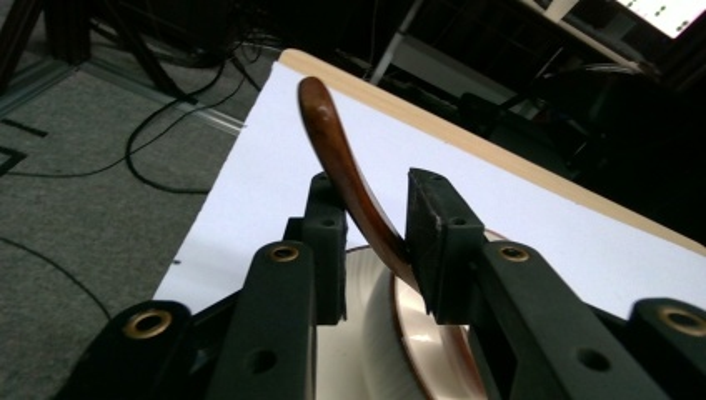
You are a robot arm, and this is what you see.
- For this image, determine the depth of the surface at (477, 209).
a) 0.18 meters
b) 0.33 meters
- b
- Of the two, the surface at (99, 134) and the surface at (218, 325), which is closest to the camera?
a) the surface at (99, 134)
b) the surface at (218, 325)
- b
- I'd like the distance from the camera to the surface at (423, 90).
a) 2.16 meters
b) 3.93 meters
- a
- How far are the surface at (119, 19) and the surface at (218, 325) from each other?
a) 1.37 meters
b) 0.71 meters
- a
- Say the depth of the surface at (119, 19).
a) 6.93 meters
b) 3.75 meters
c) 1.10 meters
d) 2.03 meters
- c
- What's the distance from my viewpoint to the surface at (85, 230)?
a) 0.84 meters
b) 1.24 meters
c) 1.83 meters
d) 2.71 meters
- a
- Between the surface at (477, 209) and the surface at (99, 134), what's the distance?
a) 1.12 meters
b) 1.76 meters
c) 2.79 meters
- a
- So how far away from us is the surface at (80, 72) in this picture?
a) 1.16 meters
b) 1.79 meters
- a
